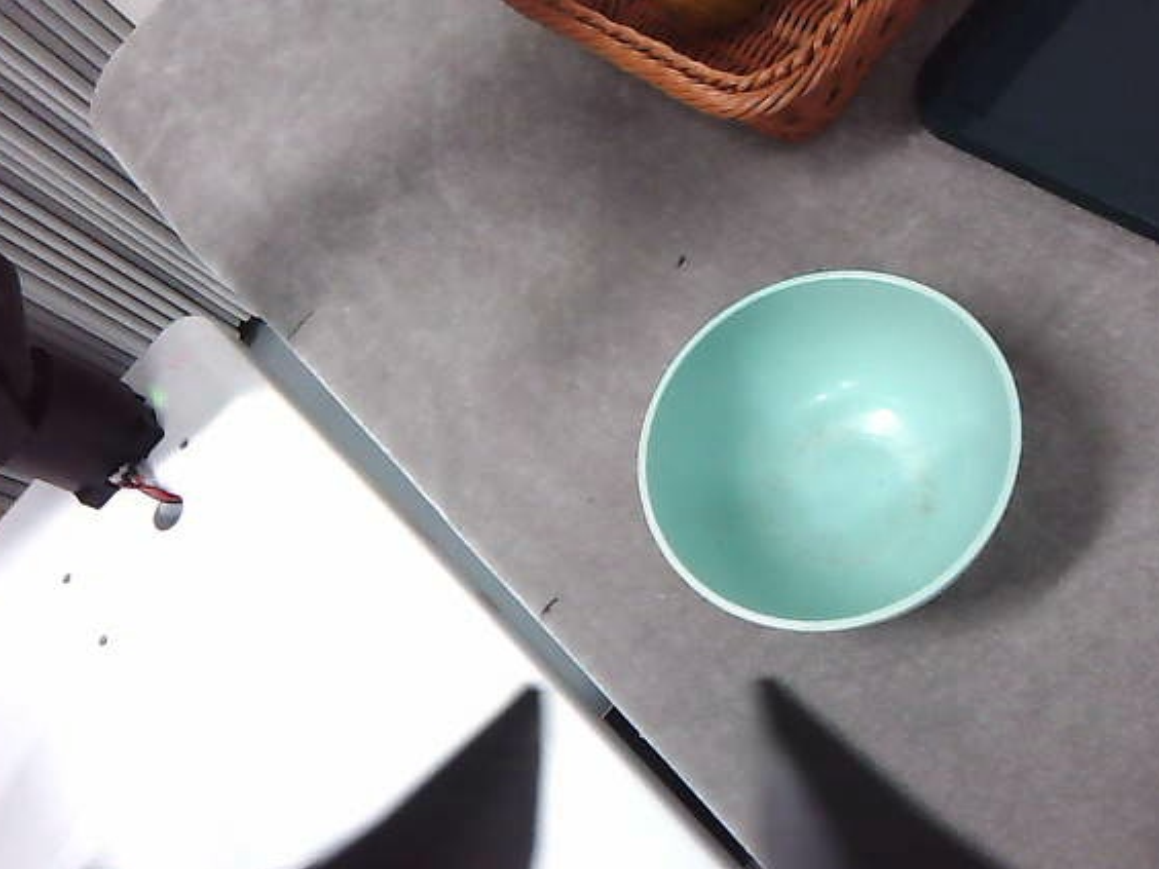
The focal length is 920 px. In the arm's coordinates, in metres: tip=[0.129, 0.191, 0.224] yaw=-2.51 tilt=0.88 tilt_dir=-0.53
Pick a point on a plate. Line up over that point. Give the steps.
Plate: at (1145, 103)
Going straight down, the gripper lands at: (923, 821)
Offset right in the image ≈ 0.109 m
Offset up in the image ≈ 0.242 m
Image right, in the arm's axes = (cos(yaw), sin(yaw)) = (cos(-2.51), sin(-2.51)) = (-0.807, -0.590)
Image up, in the arm's axes = (-sin(yaw), cos(yaw)) = (0.590, -0.807)
Move = offset right × image right + offset up × image up = 0.109 × (-0.807, -0.590) + 0.242 × (0.590, -0.807) = (0.055, -0.260) m
Target = tip + move = (0.129, 0.191) + (0.055, -0.260) = (0.184, -0.069) m
Length of the move = √(0.055² + (-0.260)²) = 0.266 m
Lined up already (within 0.02 m)? 0.266 ≥ 0.02, so no
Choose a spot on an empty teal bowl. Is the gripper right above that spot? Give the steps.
Empty teal bowl: at (831, 450)
Going straight down, the gripper lands at: (923, 821)
Offset right in the image ≈ -0.016 m
Offset up in the image ≈ 0.128 m
Image right, in the arm's axes = (cos(yaw), sin(yaw)) = (cos(-2.51), sin(-2.51)) = (-0.807, -0.590)
Image up, in the arm's axes = (-sin(yaw), cos(yaw)) = (0.590, -0.807)
Move = offset right × image right + offset up × image up = -0.016 × (-0.807, -0.590) + 0.128 × (0.590, -0.807) = (0.088, -0.094) m
Target = tip + move = (0.129, 0.191) + (0.088, -0.094) = (0.217, 0.097) m
Length of the move = √(0.088² + (-0.094)²) = 0.129 m
Lined up (within 0.02 m)? 0.129 ≥ 0.02, so no
